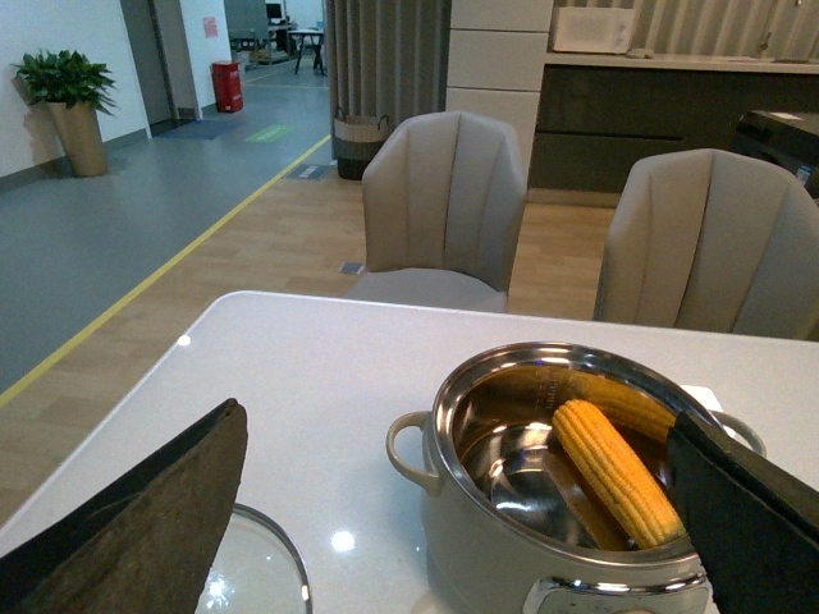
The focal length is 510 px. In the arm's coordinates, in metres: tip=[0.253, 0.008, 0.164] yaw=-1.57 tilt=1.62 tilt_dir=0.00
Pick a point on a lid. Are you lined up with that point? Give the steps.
Lid: pixel (256, 571)
Going straight down, the gripper lands: below the picture
Gap right in the picture: about -0.133 m
Gap up in the picture: about 0.213 m
Picture right, in the arm's axes = (cos(yaw), sin(yaw)) = (cos(-1.57), sin(-1.57)) = (0.001, -1.000)
Picture up, in the arm's axes = (-sin(yaw), cos(yaw)) = (1.000, 0.001)
Move = gap right * picture right + gap up * picture up = -0.133 * (0.001, -1.000) + 0.213 * (1.000, 0.001) = (0.213, 0.133) m
New position = tip + move = (0.253, 0.008) + (0.213, 0.133) = (0.466, 0.141) m
Length of the move = sqrt(0.213^2 + 0.133^2) = 0.251 m
Lined up (within 0.02 m)? 0.251 >= 0.02, so no
